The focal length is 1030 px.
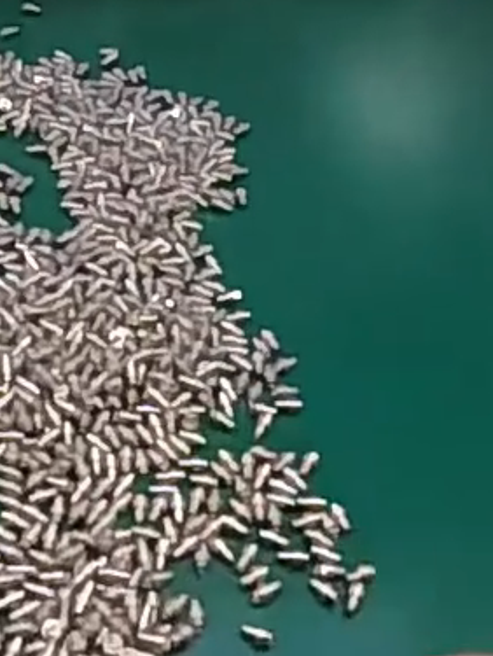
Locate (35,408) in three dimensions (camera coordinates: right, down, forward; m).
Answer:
(-0.073, 0.027, 0.353)

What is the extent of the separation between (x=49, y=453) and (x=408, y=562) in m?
0.567

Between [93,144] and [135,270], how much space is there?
0.078 m

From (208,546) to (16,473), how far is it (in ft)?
0.223

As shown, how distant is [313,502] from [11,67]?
266 millimetres

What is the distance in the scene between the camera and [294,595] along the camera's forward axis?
0.334 m

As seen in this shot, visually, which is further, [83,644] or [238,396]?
[238,396]

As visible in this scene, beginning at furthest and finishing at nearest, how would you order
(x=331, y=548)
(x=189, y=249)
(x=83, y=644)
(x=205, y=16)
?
(x=205, y=16), (x=189, y=249), (x=331, y=548), (x=83, y=644)

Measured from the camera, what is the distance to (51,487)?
1.122 feet

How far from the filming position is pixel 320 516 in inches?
13.84

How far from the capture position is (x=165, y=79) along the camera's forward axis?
0.758 meters

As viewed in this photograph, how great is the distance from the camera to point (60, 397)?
36.1 centimetres

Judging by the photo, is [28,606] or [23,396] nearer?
[28,606]

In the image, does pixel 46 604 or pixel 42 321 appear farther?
pixel 42 321

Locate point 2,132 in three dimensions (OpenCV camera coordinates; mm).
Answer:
(-113, -90, 463)

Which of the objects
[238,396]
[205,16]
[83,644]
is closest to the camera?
[83,644]

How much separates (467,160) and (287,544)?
1.737 ft

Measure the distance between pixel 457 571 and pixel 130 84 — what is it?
513 mm

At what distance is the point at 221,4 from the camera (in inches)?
29.05

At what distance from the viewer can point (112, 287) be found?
1.334 ft

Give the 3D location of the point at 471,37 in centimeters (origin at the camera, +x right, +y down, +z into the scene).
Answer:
(16.6, -21.5, 75.6)

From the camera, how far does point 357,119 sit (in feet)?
2.644

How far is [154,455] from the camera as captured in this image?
35.8cm
